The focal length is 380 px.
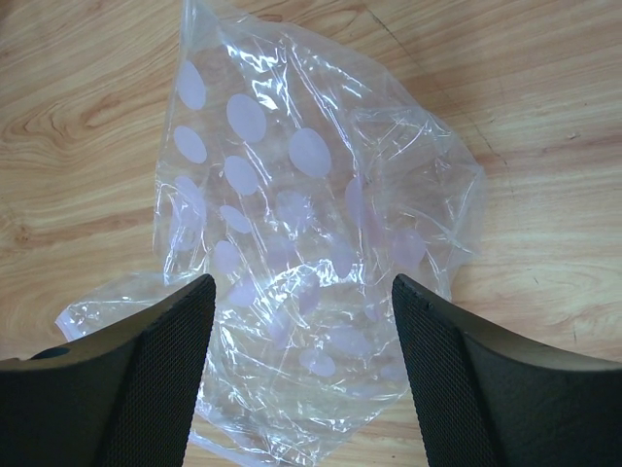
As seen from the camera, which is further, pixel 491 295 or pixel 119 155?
pixel 119 155

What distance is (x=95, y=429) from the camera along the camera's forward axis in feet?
0.218

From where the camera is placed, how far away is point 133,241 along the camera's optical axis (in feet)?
1.131

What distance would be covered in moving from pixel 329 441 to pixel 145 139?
296 millimetres

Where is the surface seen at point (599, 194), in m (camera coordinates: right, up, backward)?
(0.163, 0.021, -0.207)

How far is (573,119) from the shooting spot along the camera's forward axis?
8.00 inches

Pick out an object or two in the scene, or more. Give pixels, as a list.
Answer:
- limp zip-top bag [292,195]

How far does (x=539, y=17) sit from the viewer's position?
0.199 m

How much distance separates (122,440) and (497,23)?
25.0 centimetres

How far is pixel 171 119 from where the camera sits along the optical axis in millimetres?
299

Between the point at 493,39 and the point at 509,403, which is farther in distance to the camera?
the point at 493,39

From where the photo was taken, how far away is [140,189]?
0.328 meters

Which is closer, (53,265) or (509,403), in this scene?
(509,403)

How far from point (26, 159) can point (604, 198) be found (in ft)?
1.576

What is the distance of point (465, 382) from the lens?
81 mm

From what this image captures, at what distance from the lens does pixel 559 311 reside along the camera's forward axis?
8.97 inches

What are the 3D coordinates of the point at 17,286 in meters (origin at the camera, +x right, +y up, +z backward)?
(-0.335, -0.063, -0.429)

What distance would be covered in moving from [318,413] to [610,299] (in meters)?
0.222
